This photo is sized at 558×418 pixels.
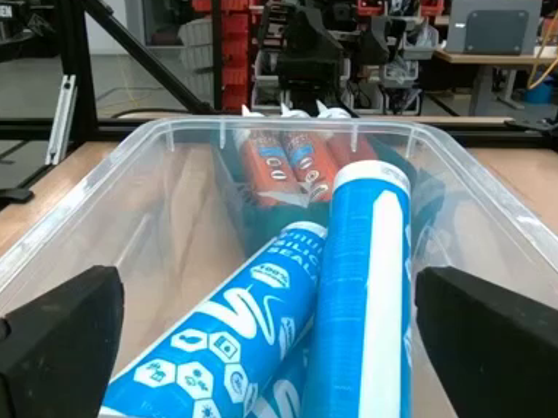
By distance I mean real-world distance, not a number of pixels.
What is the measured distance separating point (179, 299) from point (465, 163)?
0.233m

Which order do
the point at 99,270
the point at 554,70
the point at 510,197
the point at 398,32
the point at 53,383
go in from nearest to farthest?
the point at 53,383 < the point at 99,270 < the point at 510,197 < the point at 398,32 < the point at 554,70

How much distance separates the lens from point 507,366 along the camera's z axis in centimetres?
8.1

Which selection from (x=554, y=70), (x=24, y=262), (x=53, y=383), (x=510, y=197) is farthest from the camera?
(x=554, y=70)

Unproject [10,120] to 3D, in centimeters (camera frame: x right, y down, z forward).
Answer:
(-46.5, -15.4, 76.8)

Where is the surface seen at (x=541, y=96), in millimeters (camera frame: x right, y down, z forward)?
(1930, -839, 3744)

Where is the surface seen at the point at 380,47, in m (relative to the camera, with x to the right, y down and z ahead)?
(0.113, -0.182, 0.546)

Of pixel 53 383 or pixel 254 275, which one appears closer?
pixel 53 383

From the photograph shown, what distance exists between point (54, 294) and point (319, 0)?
0.557 metres

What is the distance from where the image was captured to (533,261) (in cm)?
18.7

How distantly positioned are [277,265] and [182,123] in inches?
5.07

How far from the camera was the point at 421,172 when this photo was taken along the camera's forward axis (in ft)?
0.996

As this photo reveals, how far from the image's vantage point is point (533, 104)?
3.771m

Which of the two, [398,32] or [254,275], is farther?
[398,32]

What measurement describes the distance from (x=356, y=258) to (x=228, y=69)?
255.1cm

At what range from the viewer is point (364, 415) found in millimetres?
173

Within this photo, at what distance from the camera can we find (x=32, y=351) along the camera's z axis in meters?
0.062

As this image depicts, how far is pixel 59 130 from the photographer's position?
2.177 feet

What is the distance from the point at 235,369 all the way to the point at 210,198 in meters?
0.185

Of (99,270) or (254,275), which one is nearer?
(99,270)

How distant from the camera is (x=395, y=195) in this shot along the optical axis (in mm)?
270

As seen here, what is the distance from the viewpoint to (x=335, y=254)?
24.3 cm

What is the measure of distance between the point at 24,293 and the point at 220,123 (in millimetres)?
185
